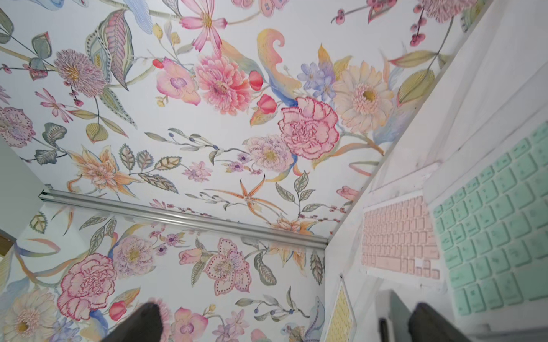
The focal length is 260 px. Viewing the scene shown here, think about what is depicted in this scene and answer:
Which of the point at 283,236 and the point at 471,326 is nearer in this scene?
the point at 471,326

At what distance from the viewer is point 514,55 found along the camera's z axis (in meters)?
0.24

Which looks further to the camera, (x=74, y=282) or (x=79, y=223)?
(x=79, y=223)

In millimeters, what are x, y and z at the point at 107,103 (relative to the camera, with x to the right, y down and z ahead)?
(-360, -135, 572)

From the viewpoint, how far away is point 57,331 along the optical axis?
689 millimetres

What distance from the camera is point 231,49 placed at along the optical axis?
43.5 cm

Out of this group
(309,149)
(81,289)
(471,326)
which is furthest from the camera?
(81,289)

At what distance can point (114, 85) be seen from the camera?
53.0 centimetres

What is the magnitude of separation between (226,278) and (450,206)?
0.70 meters

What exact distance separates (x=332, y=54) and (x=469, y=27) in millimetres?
187

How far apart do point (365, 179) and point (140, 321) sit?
1.968 ft

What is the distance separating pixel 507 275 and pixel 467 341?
0.543 feet

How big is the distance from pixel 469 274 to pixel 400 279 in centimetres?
16.9

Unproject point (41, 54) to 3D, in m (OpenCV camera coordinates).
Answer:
(-0.441, -0.206, 0.505)

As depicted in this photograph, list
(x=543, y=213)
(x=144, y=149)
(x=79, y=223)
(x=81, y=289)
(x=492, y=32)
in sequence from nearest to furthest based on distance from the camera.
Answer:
1. (x=543, y=213)
2. (x=492, y=32)
3. (x=144, y=149)
4. (x=81, y=289)
5. (x=79, y=223)

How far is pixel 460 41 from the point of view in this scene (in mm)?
357

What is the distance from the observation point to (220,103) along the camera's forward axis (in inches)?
20.64

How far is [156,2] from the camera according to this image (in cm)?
40.0

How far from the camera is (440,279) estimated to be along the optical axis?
0.29 metres

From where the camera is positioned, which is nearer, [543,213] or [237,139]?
[543,213]

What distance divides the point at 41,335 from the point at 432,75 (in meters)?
1.04

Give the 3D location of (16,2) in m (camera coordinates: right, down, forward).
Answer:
(-0.423, -0.258, 0.439)

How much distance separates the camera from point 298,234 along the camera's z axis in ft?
2.87
